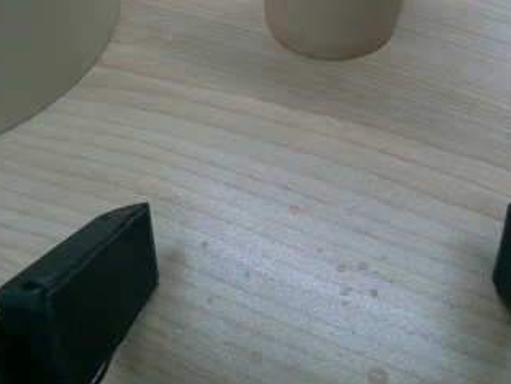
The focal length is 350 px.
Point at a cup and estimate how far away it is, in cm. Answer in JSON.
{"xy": [333, 29], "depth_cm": 12.3}
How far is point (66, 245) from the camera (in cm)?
6.4
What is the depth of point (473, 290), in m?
0.097
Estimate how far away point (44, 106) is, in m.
0.124
